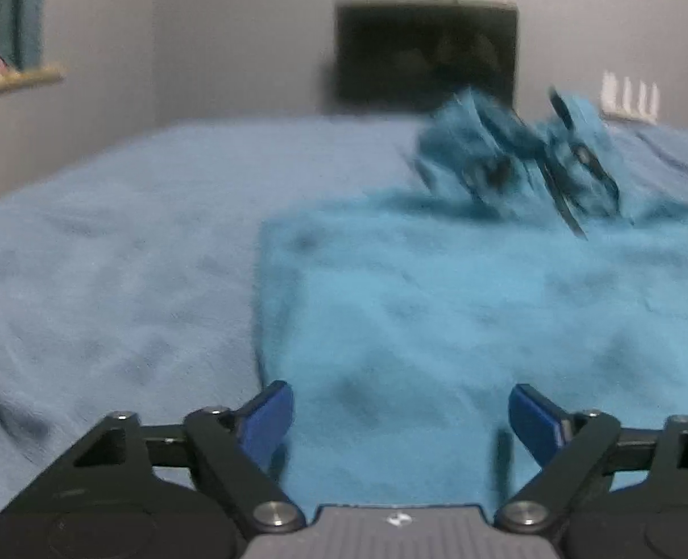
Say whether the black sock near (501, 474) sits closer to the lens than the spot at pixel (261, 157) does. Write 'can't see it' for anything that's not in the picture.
can't see it
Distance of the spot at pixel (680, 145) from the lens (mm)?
713 mm
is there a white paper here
no
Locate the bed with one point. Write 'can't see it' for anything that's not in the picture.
(93, 261)
